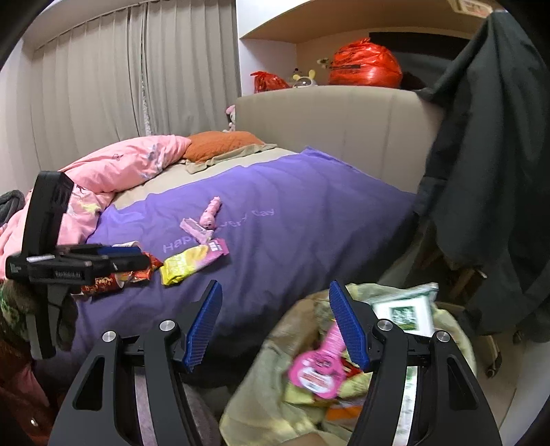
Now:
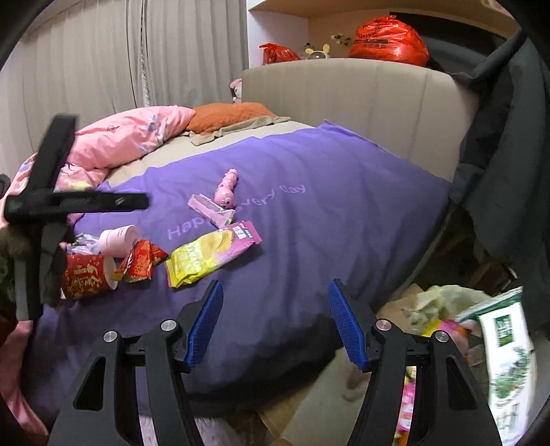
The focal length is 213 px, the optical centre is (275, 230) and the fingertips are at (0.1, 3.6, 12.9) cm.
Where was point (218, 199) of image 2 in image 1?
[202, 222]
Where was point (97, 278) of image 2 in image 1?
[109, 278]
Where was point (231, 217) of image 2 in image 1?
[210, 236]
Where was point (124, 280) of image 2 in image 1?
[129, 280]
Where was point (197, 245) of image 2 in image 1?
[183, 256]
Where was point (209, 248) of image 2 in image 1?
[191, 257]
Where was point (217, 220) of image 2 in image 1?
[200, 238]
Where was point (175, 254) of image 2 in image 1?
[167, 262]
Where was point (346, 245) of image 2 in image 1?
[296, 255]
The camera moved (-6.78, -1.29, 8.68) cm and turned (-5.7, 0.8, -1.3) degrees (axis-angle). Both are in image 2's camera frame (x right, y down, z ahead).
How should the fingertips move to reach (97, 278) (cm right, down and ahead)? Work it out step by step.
Same point in image 1: (109, 278)
Lens distortion: large, but it mostly cancels out here
With the camera's turn undone = (109, 278) rotated by (5.7, -0.8, 1.3) degrees = (106, 253)
Shift in y = 253 − 278 = -25 px
Pixels from centre = 253 − 230 = 23 px
Depth = (focal length × move down − pixels from centre × move ahead) / shift = (213 × (-1.29) − 23 × 8.68) / (-25) = (-274.77 − 199.64) / (-25) = -474.41 / (-25) = 19.0 cm
Right of the camera ≈ -22.1 cm
Down from the camera ≈ 6.0 cm
From the fingertips = (right, down, depth) − fingertips = (-22.1, 6.0, 19.0) − (0.1, 3.6, 12.9) = (-22.2, 2.4, 6.1) cm
If I closed now, would that point be between the fingertips? no
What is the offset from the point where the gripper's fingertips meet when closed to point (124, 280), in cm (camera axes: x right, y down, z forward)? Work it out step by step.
Same point in image 1: (129, 280)
Lens distortion: too large to triangulate
Estimated depth ≈ 23.8 cm
Right of the camera ≈ -21.2 cm
Down from the camera ≈ 7.0 cm
From the fingertips = (right, down, depth) − fingertips = (-21.2, 7.0, 23.8) − (0.1, 3.6, 12.9) = (-21.3, 3.4, 10.9) cm
If I closed now, would that point be between the fingertips? no
